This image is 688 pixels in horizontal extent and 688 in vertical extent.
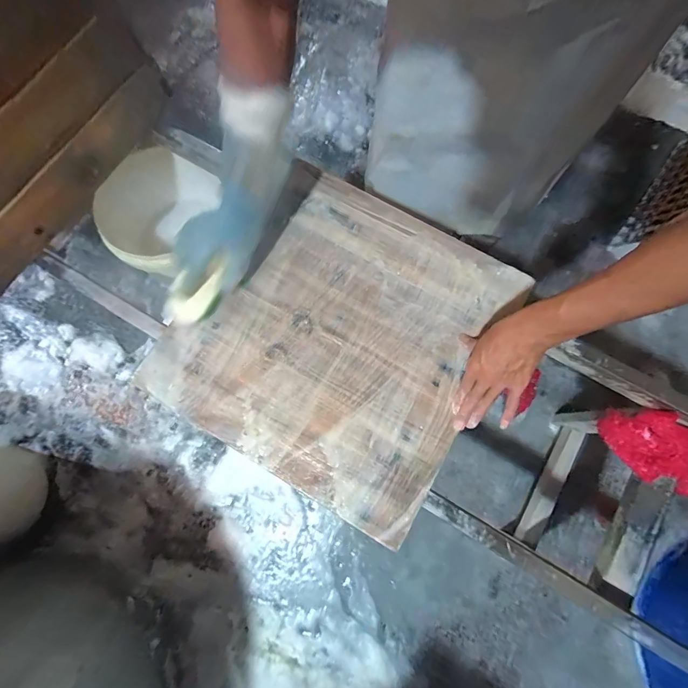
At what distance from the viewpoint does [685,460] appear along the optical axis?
0.626 metres

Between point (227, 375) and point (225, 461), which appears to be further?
point (225, 461)

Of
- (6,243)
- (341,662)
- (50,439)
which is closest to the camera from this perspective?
(6,243)

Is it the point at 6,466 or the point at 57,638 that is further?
the point at 6,466

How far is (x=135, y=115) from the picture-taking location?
732mm

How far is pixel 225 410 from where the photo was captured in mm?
587

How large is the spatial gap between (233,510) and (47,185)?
0.869m

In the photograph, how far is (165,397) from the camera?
0.582 meters

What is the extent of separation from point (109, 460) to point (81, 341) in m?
0.400

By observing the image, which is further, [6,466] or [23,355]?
[23,355]

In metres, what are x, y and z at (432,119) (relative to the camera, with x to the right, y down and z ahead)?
(0.166, -0.420, 0.673)

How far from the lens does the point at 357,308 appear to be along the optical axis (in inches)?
24.99

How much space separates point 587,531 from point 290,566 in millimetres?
833

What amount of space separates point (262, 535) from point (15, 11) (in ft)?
3.726

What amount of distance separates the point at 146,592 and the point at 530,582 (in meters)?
0.985

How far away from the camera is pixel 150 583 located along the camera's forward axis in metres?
0.875

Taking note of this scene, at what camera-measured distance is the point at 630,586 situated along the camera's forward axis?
606 millimetres

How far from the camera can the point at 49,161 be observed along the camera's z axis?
25.29 inches

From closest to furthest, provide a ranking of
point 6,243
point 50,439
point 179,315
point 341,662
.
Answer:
1. point 179,315
2. point 6,243
3. point 341,662
4. point 50,439

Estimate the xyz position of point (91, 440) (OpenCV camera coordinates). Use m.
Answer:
(-0.740, 0.284, 1.053)

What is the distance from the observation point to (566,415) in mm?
1020

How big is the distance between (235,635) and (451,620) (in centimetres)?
57.3

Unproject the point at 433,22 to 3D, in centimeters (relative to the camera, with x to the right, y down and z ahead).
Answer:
(12.7, -45.4, 50.8)
